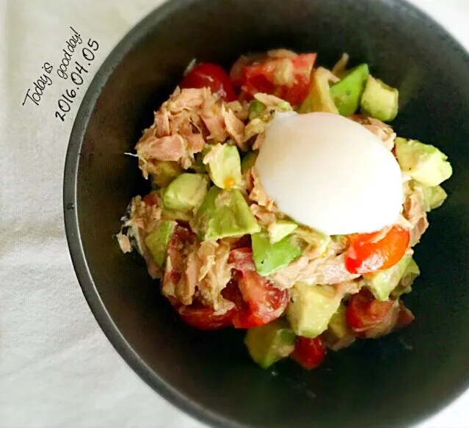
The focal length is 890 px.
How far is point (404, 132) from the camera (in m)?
0.35
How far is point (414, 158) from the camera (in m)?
0.32
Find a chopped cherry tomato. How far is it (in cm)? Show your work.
Location: (254, 293)
Edges: (236, 249), (266, 323)
Size in pixels = √((266 - 236)² + (323 - 249)²) = 80 px
Real size ≈ 2.9 cm
Distance = focal length × real size / size in pixels = 890 × 2.9 / 80 = 32.3 cm
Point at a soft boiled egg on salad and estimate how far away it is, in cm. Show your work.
Location: (330, 173)
Edges: (266, 138), (399, 211)
Size in pixels = √((399 - 266)² + (211 - 138)²) = 152 px
Real size ≈ 5.4 cm
Distance = focal length × real size / size in pixels = 890 × 5.4 / 152 = 31.6 cm
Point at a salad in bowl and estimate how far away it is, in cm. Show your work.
Location: (285, 205)
Edges: (176, 90), (396, 328)
Size in pixels = √((396 - 176)² + (328 - 90)²) = 324 px
Real size ≈ 11.9 cm
Distance = focal length × real size / size in pixels = 890 × 11.9 / 324 = 32.7 cm
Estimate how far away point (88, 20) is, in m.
0.38
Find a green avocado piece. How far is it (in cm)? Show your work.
Location: (224, 216)
Edges: (194, 217), (253, 215)
Size in pixels = √((253 - 194)² + (217 - 215)²) = 59 px
Real size ≈ 2.1 cm
Distance = focal length × real size / size in pixels = 890 × 2.1 / 59 = 31.7 cm
